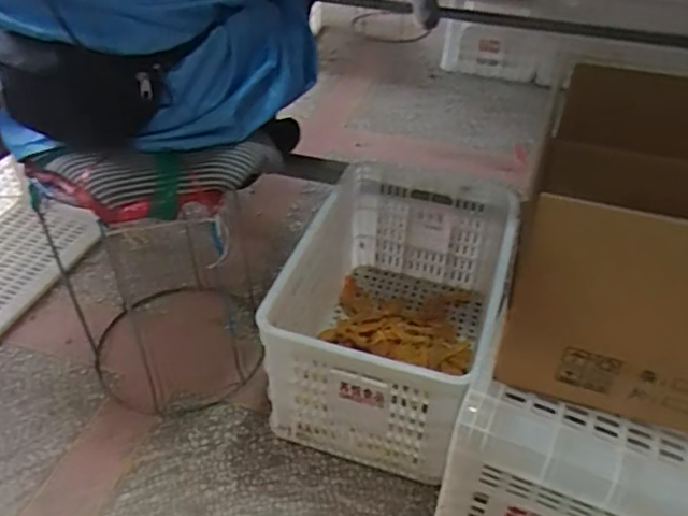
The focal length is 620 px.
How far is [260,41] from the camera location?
3.043 ft

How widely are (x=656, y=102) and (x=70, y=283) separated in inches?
48.20

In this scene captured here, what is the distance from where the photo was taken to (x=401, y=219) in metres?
1.44

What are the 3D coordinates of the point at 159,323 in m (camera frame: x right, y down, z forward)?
(-0.414, 0.146, 1.399)

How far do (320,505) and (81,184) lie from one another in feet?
2.15

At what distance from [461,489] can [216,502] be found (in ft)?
1.47

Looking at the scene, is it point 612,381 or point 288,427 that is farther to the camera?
point 288,427

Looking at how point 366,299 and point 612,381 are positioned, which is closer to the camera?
point 612,381

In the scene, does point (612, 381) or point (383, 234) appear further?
point (383, 234)

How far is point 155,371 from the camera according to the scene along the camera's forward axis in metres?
1.31

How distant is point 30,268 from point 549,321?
1.24m

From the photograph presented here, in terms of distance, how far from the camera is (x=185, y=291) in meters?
1.47

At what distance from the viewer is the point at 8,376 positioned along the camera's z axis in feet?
4.14

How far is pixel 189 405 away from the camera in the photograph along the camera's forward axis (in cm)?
122.2

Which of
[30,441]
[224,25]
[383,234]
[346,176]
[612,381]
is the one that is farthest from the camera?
[383,234]

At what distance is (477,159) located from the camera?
1932 mm

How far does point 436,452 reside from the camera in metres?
1.07

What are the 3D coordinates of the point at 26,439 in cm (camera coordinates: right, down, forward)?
(-58.8, 33.5, 115.3)

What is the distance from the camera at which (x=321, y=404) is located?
1071mm

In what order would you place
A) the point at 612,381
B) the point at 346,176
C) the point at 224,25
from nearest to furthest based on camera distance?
the point at 612,381 → the point at 224,25 → the point at 346,176

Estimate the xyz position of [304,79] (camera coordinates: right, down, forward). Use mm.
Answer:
(-65, -294, 1025)

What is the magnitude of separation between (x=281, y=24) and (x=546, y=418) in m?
0.67

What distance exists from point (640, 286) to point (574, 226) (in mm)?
99
